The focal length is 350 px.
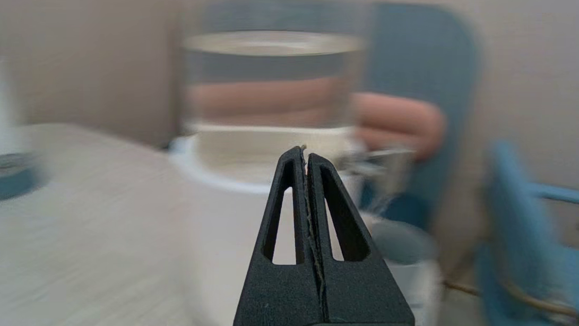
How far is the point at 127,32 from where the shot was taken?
128.9 centimetres

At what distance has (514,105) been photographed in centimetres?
120.4

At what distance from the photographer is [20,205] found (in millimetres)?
715

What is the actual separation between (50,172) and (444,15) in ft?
4.142

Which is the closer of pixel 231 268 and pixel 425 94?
pixel 231 268

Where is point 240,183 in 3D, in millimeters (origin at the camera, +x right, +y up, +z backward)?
(-52, -22, -363)

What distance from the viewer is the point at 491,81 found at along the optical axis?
120.2 centimetres

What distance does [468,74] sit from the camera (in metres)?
1.207

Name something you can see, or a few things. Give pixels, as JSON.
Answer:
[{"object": "clear tank", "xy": [270, 79]}]

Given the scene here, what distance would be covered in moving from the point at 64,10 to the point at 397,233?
46.76 inches

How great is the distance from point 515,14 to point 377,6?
0.418 meters

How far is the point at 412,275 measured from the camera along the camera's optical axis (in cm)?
39.5

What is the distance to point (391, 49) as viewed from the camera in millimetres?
1260

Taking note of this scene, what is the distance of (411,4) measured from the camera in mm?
1194

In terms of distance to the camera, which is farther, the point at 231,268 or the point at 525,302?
the point at 525,302

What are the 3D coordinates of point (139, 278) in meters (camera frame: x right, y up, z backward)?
(-0.246, -0.189, -0.547)

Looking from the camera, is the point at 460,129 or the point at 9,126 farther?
the point at 460,129

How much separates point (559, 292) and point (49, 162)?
1250 mm
